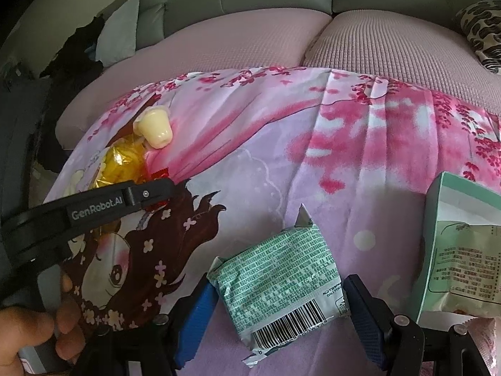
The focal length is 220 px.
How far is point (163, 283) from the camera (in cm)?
14.3
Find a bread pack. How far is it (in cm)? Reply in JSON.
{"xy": [121, 163], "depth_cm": 16.0}
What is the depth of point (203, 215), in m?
0.160
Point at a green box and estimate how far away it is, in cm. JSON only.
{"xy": [430, 237], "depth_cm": 10.2}
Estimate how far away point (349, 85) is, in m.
0.205
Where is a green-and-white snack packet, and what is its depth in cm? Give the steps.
Pixel: (282, 283)
Edge pixels: (228, 312), (332, 255)
Apparent size = √((332 - 228)² + (312 - 255)²) = 119 px
Real size ≈ 5.7 cm
Distance from the camera = focal length · real size / apparent size = 220 · 5.7 / 119 = 10.5 cm
